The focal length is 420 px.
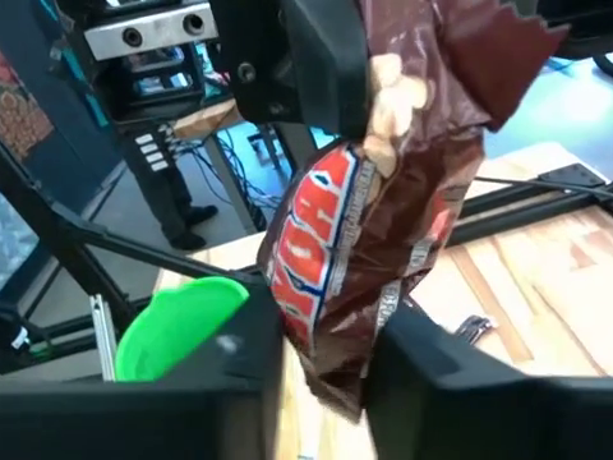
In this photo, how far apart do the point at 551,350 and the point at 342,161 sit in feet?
1.571

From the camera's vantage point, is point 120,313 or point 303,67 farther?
point 120,313

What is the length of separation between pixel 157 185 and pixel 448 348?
2107 mm

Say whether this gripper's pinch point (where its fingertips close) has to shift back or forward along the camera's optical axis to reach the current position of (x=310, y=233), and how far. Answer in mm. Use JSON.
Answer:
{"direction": "back", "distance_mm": 36}

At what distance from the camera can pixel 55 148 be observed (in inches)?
131.04

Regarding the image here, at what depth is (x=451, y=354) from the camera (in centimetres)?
6.7

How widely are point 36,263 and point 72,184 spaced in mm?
849

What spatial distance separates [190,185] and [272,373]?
258.2 cm

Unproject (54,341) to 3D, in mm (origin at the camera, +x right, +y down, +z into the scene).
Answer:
(-462, 204, 733)

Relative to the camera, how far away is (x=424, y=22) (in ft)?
0.197

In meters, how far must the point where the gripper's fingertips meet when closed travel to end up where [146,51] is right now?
0.093

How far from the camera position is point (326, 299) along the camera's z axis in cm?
7.7

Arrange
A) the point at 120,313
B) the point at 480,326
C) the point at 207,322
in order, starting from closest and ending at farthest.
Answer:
the point at 480,326 < the point at 207,322 < the point at 120,313

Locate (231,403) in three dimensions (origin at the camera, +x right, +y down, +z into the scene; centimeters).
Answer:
(-0.7, 1.6, 3.8)

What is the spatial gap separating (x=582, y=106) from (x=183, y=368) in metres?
2.853

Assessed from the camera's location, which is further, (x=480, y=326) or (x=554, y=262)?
(x=554, y=262)

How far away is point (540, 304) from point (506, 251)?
99 mm

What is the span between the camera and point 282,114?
0.409 ft

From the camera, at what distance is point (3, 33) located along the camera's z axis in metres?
3.047

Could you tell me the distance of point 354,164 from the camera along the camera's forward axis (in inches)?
2.61

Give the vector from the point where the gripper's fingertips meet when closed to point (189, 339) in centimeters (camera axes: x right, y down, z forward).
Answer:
(-15.5, 12.2, 41.7)

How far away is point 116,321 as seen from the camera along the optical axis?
649 millimetres

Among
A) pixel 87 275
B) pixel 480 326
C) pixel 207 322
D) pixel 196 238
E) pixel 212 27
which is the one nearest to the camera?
pixel 212 27

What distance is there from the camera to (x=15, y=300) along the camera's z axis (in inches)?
102.22

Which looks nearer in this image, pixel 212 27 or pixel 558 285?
pixel 212 27

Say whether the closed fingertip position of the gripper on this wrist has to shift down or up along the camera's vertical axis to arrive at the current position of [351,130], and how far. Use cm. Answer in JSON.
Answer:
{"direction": "up", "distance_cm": 3.3}

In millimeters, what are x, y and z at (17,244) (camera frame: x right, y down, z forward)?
(-1975, 100, 2717)
